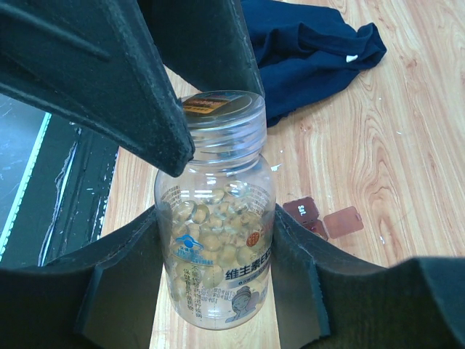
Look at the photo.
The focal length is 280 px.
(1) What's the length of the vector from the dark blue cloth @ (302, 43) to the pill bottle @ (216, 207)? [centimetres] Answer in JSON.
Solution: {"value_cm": 37.1}
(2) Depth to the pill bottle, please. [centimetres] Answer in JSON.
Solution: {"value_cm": 10.0}
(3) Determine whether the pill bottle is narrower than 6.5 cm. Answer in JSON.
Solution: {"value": true}
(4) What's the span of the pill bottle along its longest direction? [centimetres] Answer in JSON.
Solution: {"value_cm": 10.0}
